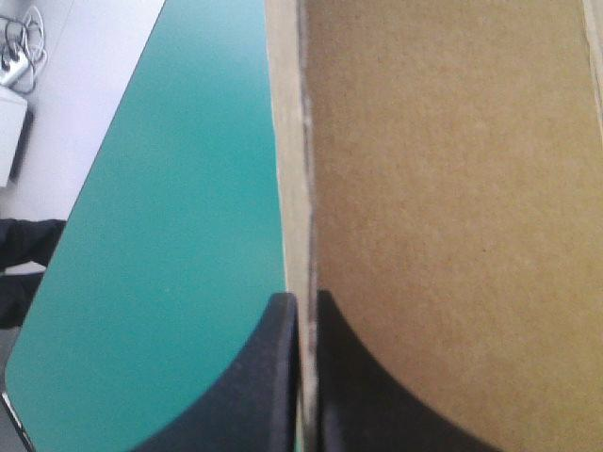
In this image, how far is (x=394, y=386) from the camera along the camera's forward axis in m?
0.07

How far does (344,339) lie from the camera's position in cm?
9.1

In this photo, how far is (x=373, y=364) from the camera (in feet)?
0.27

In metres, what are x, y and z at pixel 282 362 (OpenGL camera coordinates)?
(-0.003, -0.029, -0.084)

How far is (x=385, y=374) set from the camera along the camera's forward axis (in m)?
0.08

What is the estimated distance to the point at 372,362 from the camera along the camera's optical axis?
84 millimetres

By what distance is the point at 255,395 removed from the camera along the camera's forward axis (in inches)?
2.87

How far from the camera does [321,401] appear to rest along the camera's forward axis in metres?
0.07

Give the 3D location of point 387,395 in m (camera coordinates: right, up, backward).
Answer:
(0.014, -0.030, -0.072)

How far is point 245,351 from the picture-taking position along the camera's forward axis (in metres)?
0.09

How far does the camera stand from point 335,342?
0.09 m

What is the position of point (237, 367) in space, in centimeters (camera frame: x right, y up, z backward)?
(-1.0, -2.9, -8.2)
